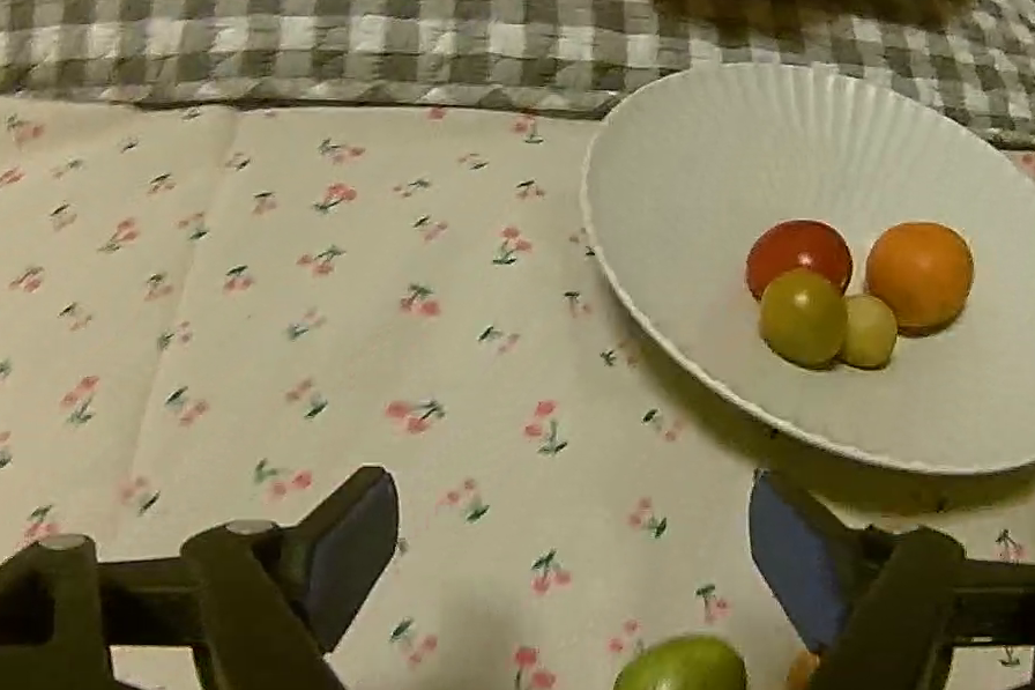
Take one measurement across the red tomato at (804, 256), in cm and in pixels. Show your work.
Physical size: about 3.8 cm
Edges: (746, 261), (851, 253)
Size in pixels = sqrt((851 - 746)^2 + (261 - 253)^2) = 105 px
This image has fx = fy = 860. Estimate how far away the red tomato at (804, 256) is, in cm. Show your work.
Depth = focal length * physical size / size in pixels = 860 * 3.8 / 105 = 31.1 cm
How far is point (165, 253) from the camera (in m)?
0.294
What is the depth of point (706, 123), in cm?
34.6
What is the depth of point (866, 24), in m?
0.415
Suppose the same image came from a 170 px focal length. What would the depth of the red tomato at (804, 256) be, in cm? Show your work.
Depth = focal length * physical size / size in pixels = 170 * 3.8 / 105 = 6.2 cm
